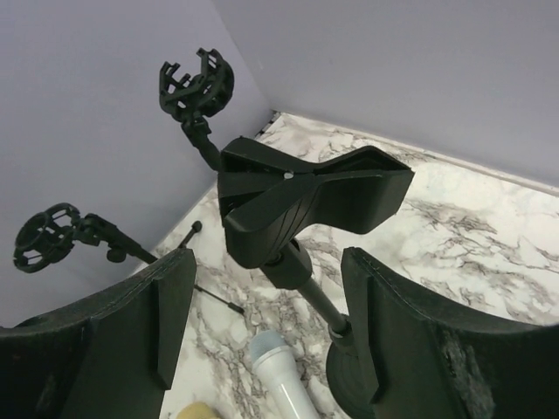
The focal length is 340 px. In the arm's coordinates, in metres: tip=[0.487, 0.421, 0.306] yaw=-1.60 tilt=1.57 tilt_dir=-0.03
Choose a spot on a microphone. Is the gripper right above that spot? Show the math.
Microphone: at (274, 367)
Where the gripper would land: (267, 256)
Gap right in the picture ≈ -0.101 m (as if seen from straight overhead; perspective puts the point's pixel right of the landing spot)
Gap up in the picture ≈ 0.027 m (as if seen from straight overhead; perspective puts the point's pixel below the landing spot)
Picture right, in the arm's axes = (cos(yaw), sin(yaw)) = (cos(-1.60), sin(-1.60)) = (-0.029, -1.000)
Picture up, in the arm's axes = (-sin(yaw), cos(yaw)) = (1.000, -0.029)
Move = gap right · picture right + gap up · picture up = -0.101 · (-0.029, -1.000) + 0.027 · (1.000, -0.029) = (0.030, 0.100) m
New position = tip + move = (0.487, 0.421) + (0.030, 0.100) = (0.517, 0.521) m
Distance to move = √(0.030² + 0.100²) = 0.104 m
Lined up (within 0.02 m)? 0.104 ≥ 0.02, so no
